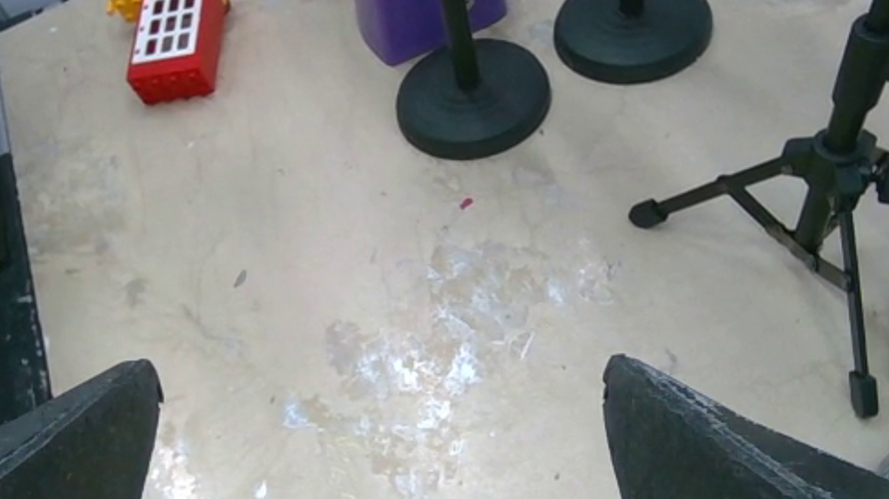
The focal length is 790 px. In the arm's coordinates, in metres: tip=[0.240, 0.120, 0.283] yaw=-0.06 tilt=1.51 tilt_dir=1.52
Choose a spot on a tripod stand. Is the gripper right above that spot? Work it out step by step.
Tripod stand: pixel (837, 159)
Going straight down, the gripper lands: below the picture
Gap right in the picture: about 0.181 m
Gap up in the picture: about 0.196 m
Picture right, in the arm's axes = (cos(yaw), sin(yaw)) = (cos(-0.06), sin(-0.06)) = (0.998, -0.060)
Picture up, in the arm's axes = (-sin(yaw), cos(yaw)) = (0.060, 0.998)
Move = gap right * picture right + gap up * picture up = 0.181 * (0.998, -0.060) + 0.196 * (0.060, 0.998) = (0.192, 0.185) m
Goal = tip + move = (0.240, 0.120) + (0.192, 0.185) = (0.432, 0.305) m
Length of the move = sqrt(0.192^2 + 0.185^2) = 0.267 m
Lined up (within 0.02 m)? 0.267 >= 0.02, so no
